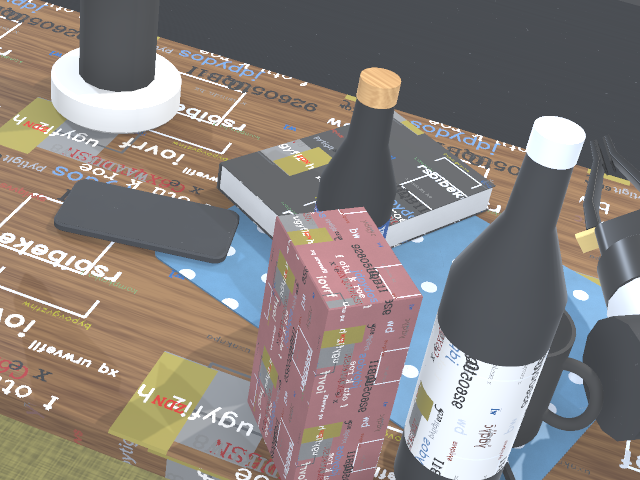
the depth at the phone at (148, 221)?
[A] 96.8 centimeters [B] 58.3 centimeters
[A]
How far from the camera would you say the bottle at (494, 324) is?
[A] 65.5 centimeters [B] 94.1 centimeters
[A]
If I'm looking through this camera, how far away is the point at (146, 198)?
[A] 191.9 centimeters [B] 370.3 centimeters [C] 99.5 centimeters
[C]
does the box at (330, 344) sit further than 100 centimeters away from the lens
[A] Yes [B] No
[B]
